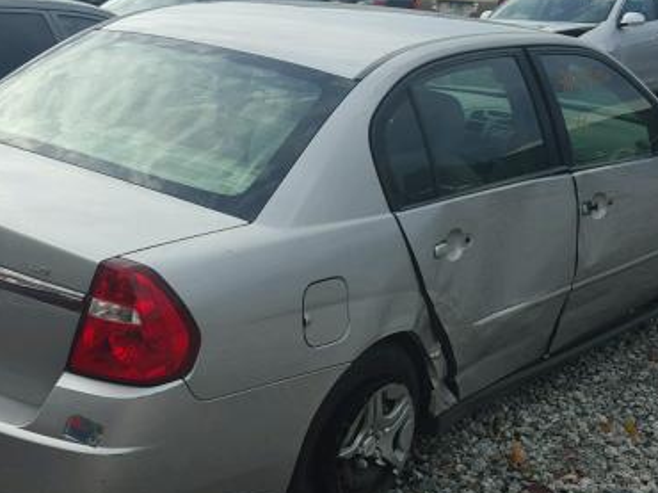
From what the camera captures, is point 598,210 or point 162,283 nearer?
point 162,283

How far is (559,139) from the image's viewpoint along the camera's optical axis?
427cm

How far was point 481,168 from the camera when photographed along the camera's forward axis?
385cm

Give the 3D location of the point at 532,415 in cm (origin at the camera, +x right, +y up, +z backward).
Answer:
(80, -67, -448)

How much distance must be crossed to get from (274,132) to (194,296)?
76 cm

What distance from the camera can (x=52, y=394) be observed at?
2706 mm

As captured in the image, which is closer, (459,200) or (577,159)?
(459,200)

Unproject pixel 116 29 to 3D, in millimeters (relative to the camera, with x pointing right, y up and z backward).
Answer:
(-790, 807, -4143)

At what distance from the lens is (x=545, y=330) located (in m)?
4.24

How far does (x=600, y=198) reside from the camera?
443 centimetres

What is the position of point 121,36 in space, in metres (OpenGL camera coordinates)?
(-0.75, 0.76, -4.06)

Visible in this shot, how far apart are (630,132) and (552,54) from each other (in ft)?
2.06

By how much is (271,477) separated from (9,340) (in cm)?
80

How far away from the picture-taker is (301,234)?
306 centimetres

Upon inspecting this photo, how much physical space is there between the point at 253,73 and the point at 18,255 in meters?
1.15

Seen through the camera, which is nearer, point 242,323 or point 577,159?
point 242,323

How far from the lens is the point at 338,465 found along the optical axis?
336 centimetres

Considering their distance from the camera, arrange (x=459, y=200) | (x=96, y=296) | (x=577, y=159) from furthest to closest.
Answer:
(x=577, y=159)
(x=459, y=200)
(x=96, y=296)

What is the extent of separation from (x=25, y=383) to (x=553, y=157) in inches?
88.5

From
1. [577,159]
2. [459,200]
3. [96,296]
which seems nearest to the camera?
[96,296]

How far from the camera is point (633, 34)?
12.4m

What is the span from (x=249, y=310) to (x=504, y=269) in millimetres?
1296

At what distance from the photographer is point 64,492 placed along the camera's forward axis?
2681mm
